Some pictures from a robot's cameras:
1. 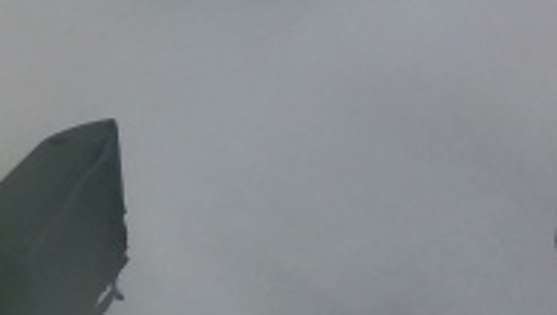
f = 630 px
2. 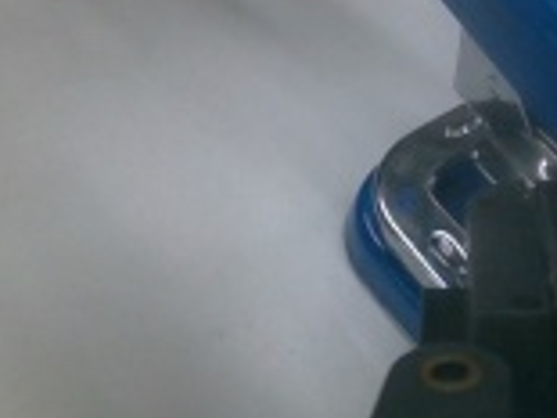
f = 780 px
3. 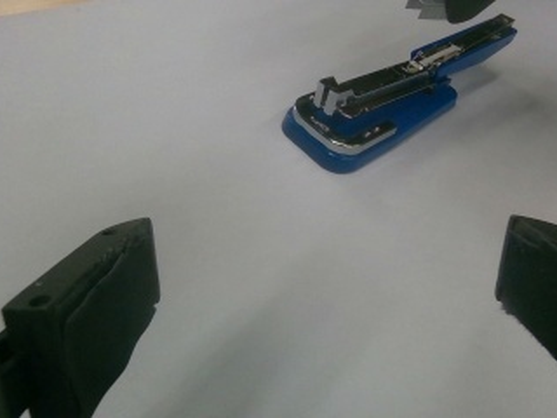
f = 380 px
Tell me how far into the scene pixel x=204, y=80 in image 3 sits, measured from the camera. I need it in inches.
10.0 inches.
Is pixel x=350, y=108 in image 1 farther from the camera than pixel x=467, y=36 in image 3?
No.
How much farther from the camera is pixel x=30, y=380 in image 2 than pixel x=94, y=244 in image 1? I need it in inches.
1.9 inches.
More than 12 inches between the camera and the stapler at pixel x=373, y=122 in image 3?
No.
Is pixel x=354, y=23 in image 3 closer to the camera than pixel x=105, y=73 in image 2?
No.
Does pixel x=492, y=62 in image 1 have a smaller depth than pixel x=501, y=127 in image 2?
No.
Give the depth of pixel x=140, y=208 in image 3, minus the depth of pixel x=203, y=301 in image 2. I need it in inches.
1.9 inches.
